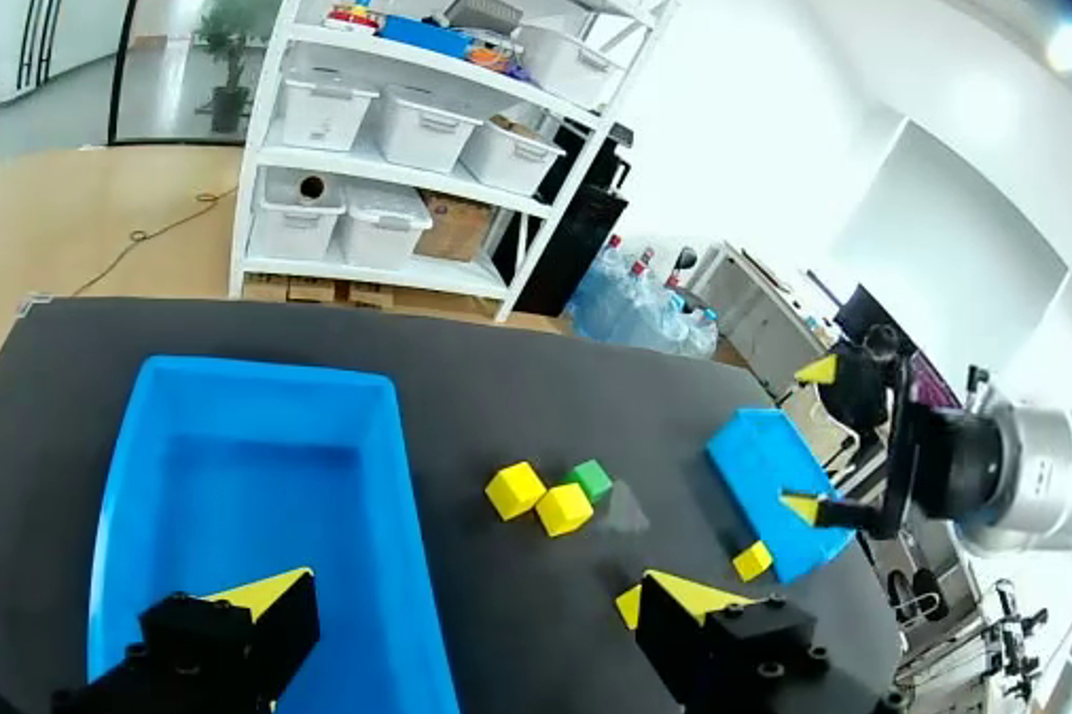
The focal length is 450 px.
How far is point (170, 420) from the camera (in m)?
0.259
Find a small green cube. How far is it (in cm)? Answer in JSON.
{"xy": [590, 473], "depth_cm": 37.8}
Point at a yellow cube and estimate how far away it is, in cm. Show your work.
Position in the image: (513, 490)
Edge pixels: (494, 503), (536, 475)
Span in the image = sqrt((536 - 494)^2 + (503 - 475)^2) = 50 px
True span ≈ 3.9 cm
Distance from the camera = focal length * true span / span in the image = 450 * 3.9 / 50 = 35.1 cm
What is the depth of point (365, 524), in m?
0.294
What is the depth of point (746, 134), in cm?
187.2
